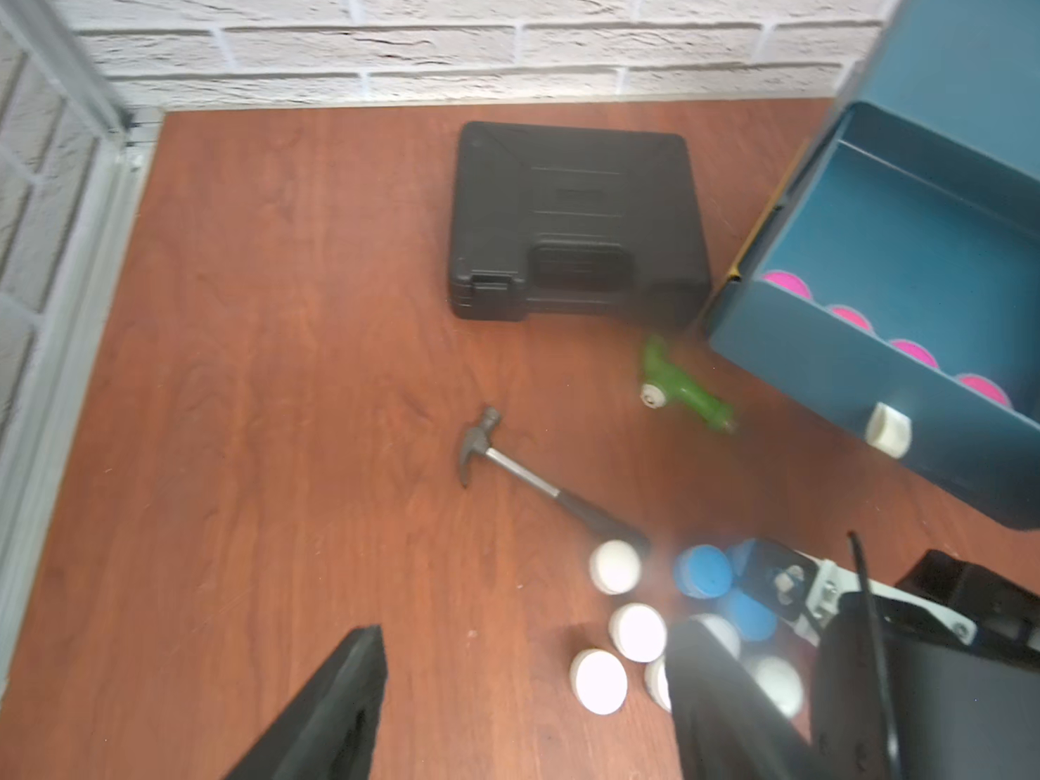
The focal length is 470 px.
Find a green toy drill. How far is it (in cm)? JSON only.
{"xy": [677, 392], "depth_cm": 41.5}
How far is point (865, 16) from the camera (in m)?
0.572
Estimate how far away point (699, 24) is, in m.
0.558
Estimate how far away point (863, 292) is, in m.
0.285
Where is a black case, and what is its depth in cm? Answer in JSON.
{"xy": [577, 221], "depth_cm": 42.3}
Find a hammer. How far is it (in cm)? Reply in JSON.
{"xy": [522, 470], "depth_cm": 38.8}
